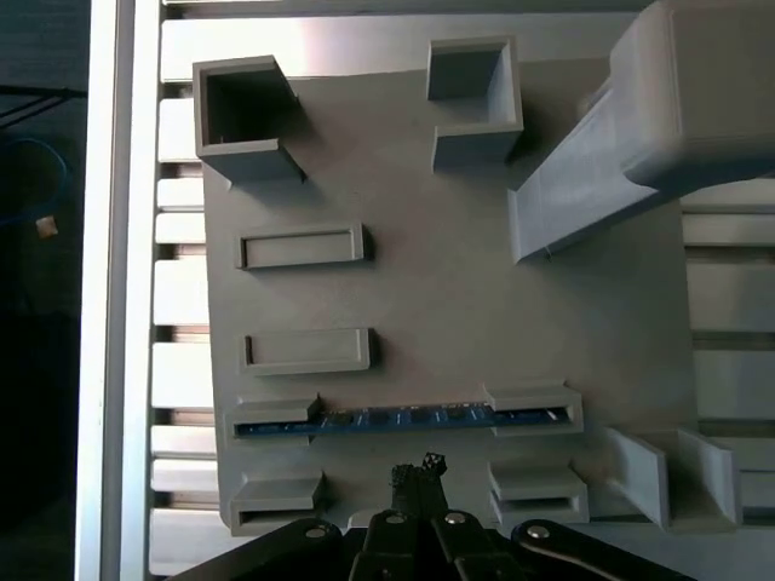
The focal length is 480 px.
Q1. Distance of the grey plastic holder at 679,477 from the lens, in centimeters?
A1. 19.2

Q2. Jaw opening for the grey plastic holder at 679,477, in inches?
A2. 1.9

